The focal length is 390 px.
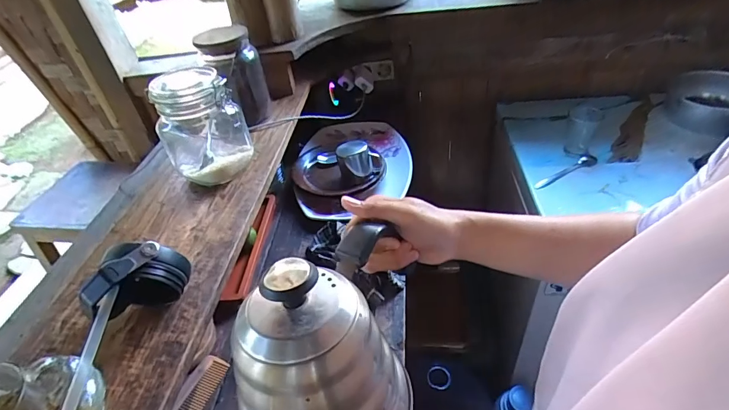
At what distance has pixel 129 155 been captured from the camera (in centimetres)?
134.3

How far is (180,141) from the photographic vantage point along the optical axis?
595 mm

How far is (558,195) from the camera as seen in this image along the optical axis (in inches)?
30.52

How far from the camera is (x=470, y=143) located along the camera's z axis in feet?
4.484

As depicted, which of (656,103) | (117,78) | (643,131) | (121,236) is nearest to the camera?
(121,236)

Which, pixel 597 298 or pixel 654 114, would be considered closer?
pixel 597 298

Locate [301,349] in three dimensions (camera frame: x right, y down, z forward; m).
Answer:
(-0.038, 0.087, 0.237)

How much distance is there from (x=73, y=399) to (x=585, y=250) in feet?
1.575

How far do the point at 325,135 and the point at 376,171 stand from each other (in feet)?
0.666

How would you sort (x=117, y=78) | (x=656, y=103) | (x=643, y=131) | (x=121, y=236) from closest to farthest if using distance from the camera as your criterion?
(x=121, y=236) < (x=643, y=131) < (x=656, y=103) < (x=117, y=78)

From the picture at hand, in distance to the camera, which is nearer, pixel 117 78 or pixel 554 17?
pixel 554 17

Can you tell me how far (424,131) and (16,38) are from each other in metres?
1.208

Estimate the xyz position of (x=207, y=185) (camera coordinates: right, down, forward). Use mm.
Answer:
(-240, -30, 604)

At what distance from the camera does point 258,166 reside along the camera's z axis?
641mm

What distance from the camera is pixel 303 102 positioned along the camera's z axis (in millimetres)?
758

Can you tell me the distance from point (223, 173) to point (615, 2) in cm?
95.0

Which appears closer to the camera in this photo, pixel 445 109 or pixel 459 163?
pixel 445 109

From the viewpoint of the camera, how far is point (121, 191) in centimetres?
91.4

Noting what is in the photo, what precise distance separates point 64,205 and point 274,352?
1.157 meters

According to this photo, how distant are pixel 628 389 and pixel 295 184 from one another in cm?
65.3

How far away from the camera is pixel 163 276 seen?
0.401m

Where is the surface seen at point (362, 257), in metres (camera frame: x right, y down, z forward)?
(-0.002, 0.041, 0.305)

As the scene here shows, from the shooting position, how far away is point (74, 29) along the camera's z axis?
3.547 feet
